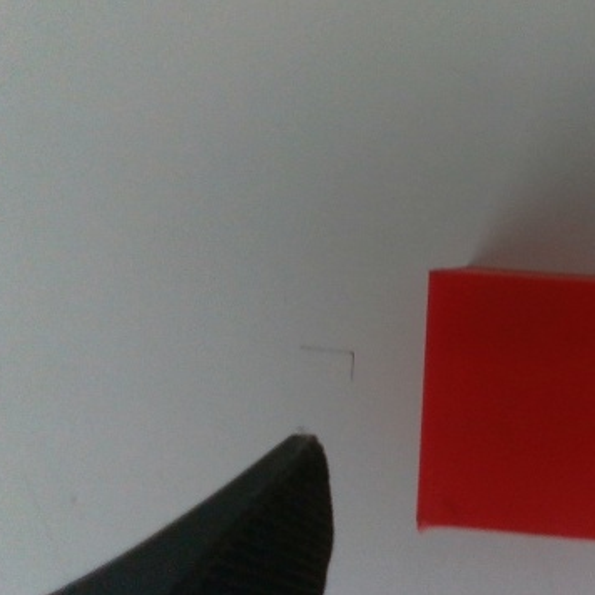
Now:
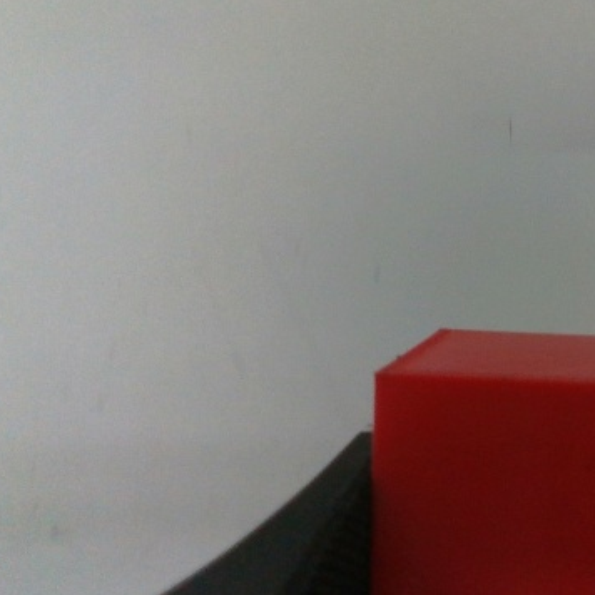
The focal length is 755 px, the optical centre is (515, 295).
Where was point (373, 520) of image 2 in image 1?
on the gripper
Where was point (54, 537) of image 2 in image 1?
out of view
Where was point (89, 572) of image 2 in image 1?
out of view
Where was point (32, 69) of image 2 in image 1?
out of view
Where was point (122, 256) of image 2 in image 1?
out of view
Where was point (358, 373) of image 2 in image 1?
out of view
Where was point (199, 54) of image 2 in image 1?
out of view
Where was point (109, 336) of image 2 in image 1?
out of view
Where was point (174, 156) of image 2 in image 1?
out of view
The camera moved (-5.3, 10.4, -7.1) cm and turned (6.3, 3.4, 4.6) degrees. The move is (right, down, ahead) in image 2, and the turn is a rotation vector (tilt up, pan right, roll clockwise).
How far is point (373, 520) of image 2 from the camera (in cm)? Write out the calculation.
Match in image 1: it moves with the camera, so can't triangulate
Estimated depth: about 10.4 cm
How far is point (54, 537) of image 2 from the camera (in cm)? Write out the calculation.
Match in image 1: out of view, so can't triangulate
Estimated depth: about 26.4 cm
